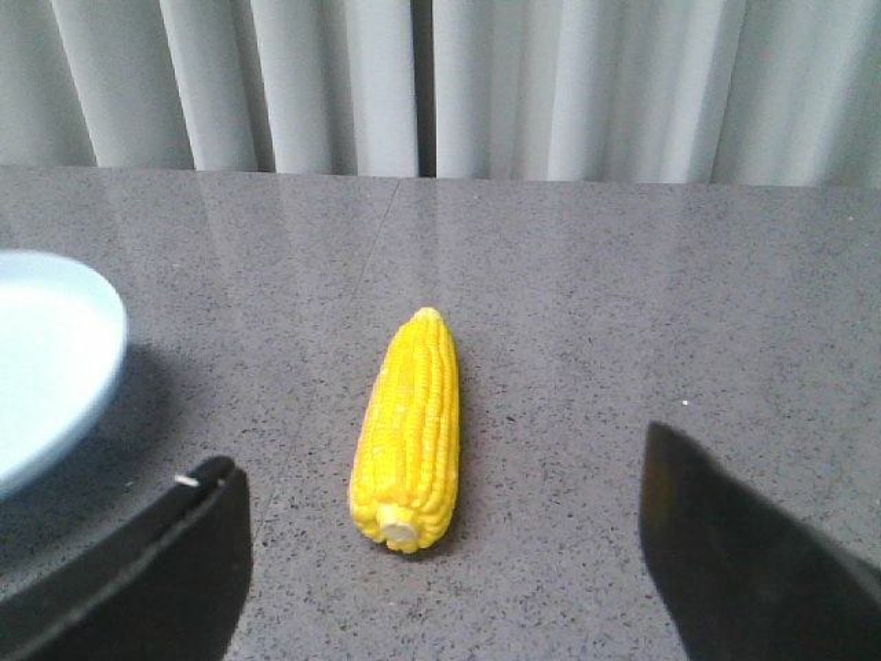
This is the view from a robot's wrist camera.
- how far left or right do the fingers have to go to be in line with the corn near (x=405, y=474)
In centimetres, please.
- Best guess: 1.8 cm left.
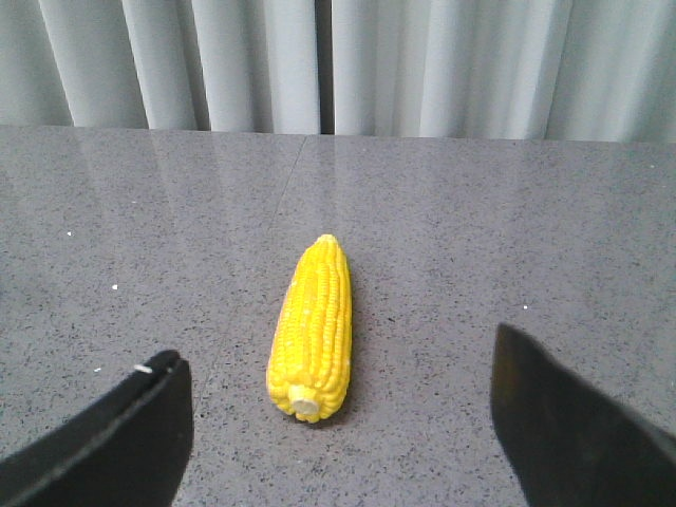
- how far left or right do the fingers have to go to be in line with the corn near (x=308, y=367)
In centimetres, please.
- Best guess: 1.9 cm left.
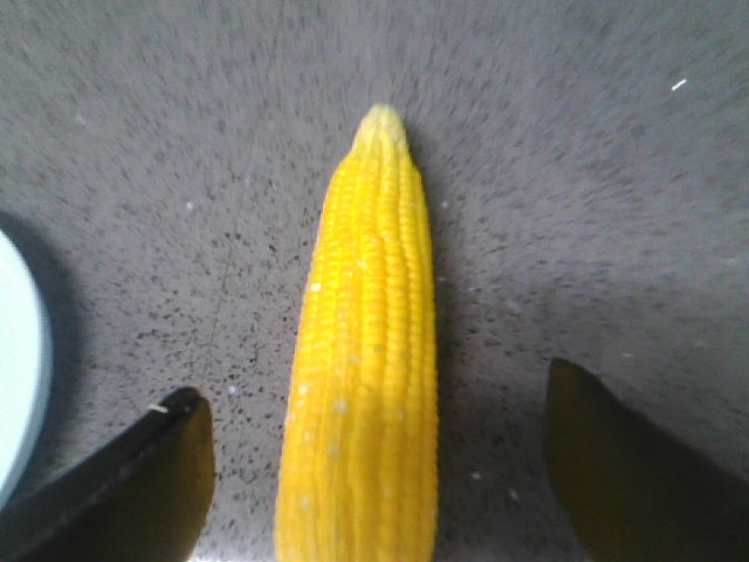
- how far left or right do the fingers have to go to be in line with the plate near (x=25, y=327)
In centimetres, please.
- Best guess: 14.5 cm left.
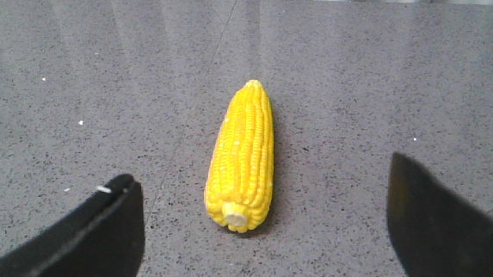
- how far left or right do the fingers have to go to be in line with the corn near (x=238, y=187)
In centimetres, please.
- Best guess: 1.9 cm left.
